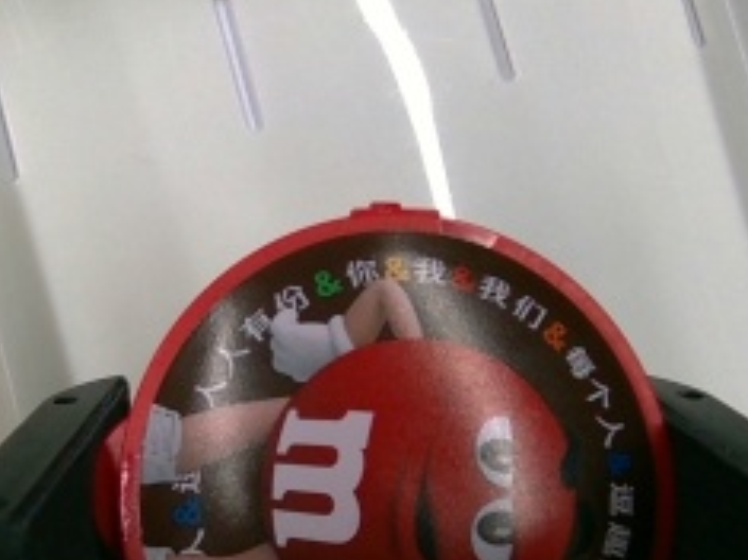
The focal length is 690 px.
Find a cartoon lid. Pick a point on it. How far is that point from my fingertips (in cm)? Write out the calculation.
Where the fingertips would meet: at (364, 422), depth ≈ 11.2 cm
Cartoon lid: at (399, 504), depth ≈ 7.0 cm
Forward = object depth - fingertip depth = 7.0 - 11.2 = -4.2 cm
Right of the fingertips ≈ 0.0 cm
Down from the fingertips ≈ 0.5 cm
Total distance = √(forward² + right² + down²) = √((-4.2)² + 0.0² + 0.5²) = 4.2 cm
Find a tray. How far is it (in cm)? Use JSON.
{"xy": [689, 135], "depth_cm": 17.4}
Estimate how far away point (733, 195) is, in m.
0.174
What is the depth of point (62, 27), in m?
0.156
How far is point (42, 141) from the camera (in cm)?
15.4
